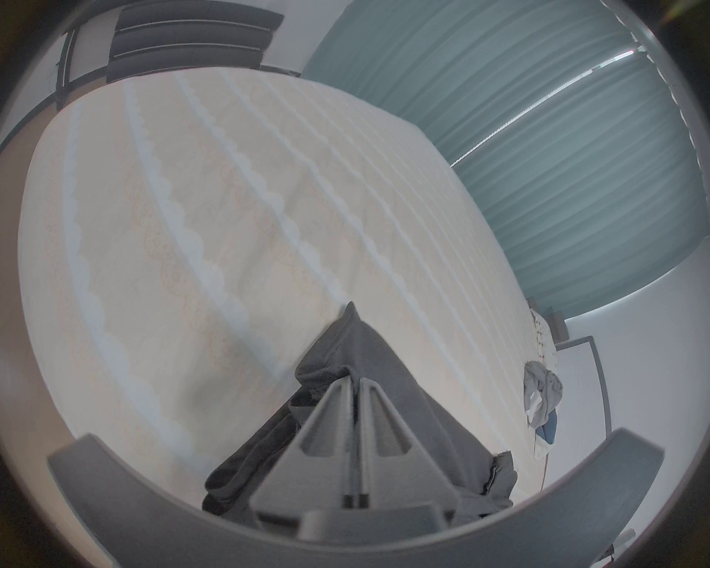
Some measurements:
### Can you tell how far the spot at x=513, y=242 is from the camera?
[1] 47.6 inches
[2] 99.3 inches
1

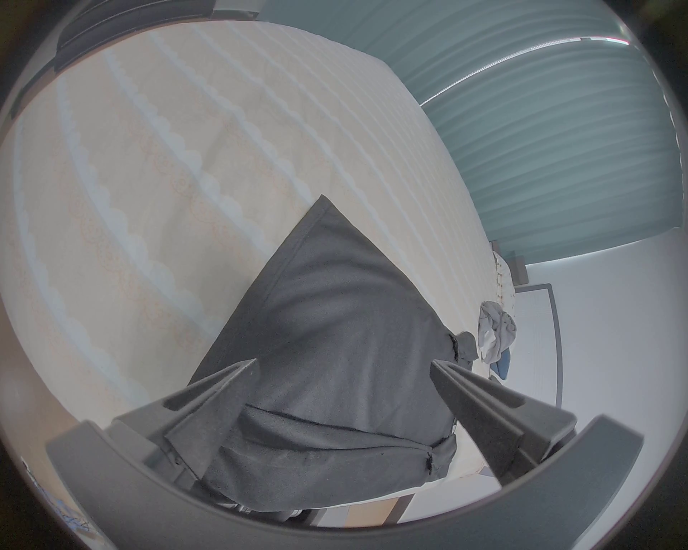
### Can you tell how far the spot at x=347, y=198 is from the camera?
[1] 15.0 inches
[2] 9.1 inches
2

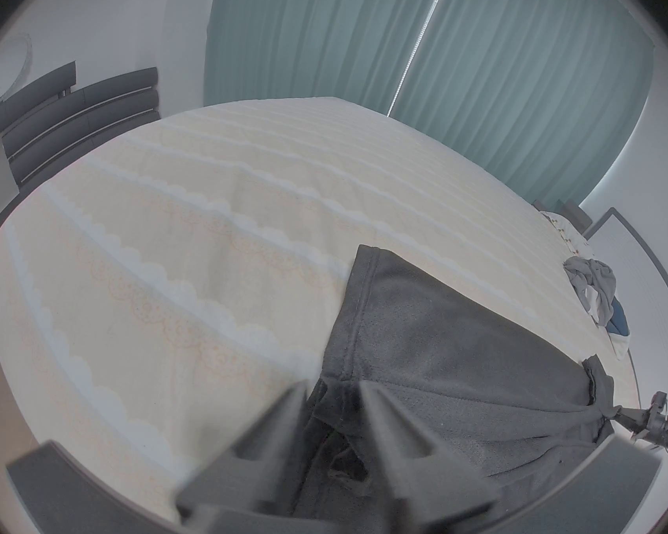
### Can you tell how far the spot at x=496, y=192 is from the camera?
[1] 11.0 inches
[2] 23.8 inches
2

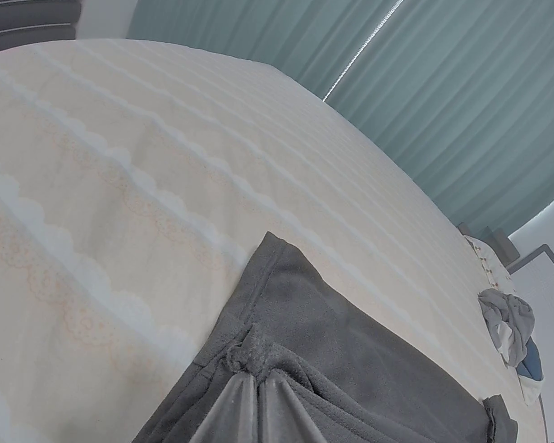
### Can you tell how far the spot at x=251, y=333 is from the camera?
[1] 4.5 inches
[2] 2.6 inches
1

